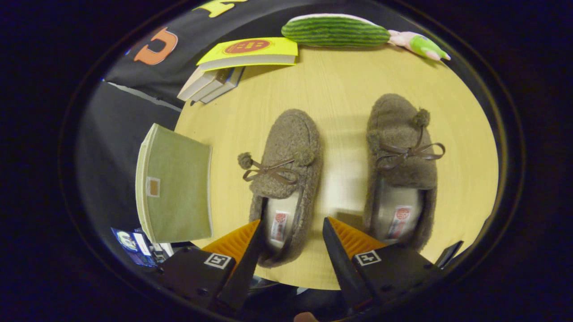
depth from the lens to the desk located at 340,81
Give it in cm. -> 22.6
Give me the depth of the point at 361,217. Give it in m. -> 0.163
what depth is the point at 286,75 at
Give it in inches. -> 11.5
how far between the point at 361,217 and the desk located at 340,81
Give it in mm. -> 275
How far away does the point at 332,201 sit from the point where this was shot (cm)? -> 18.6
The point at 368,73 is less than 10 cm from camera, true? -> No.
